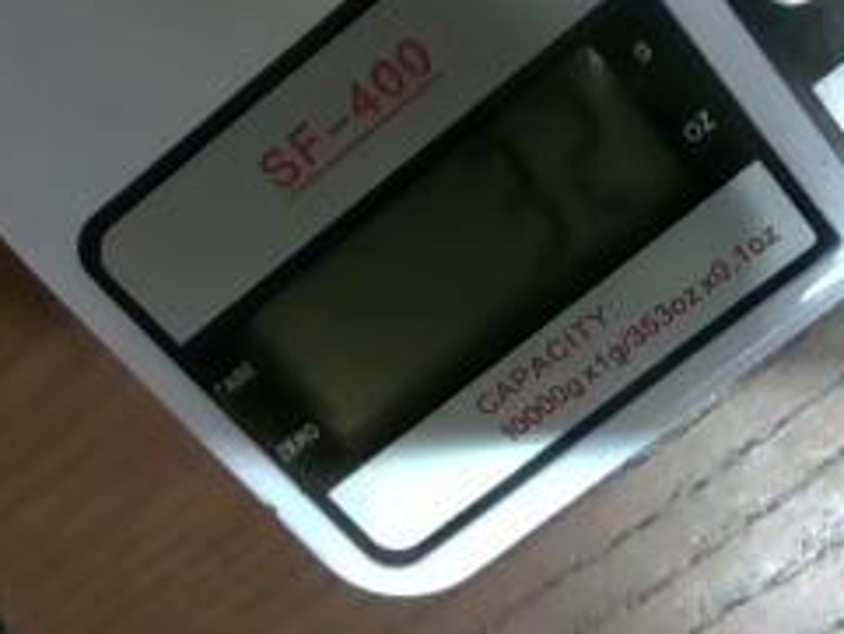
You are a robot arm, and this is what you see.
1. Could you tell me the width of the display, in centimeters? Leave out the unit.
2.1
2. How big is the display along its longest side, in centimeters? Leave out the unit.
5.1
